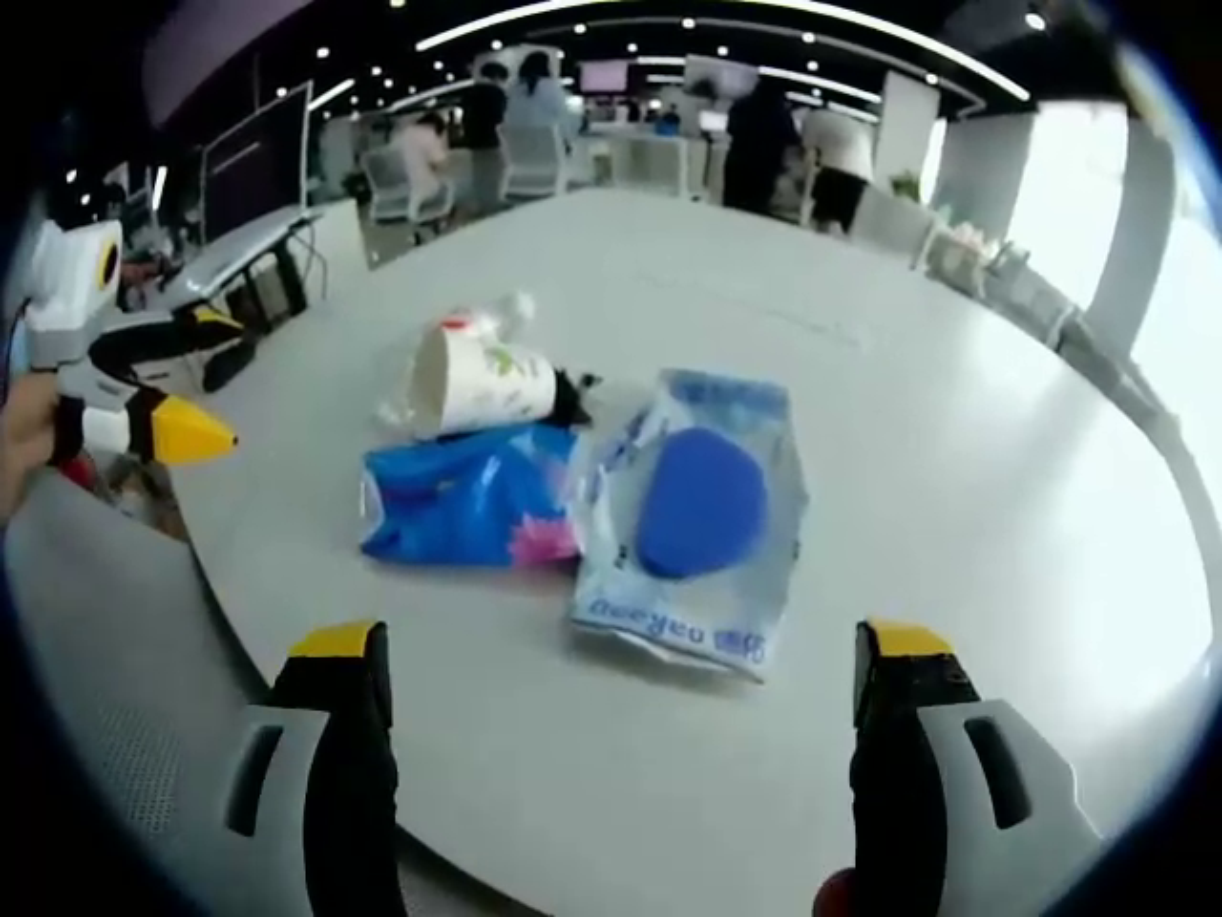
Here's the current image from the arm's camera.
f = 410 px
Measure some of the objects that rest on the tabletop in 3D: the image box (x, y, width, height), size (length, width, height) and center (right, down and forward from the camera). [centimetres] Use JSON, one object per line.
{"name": "blue and white package", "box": [571, 371, 239, 311], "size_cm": [20.1, 13.2, 2.5], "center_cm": [5.1, 2.1, 23.6]}
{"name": "blue plastic packet", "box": [361, 424, 218, 143], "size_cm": [12.9, 6.8, 4.3], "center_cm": [-8.4, 2.8, 21.3]}

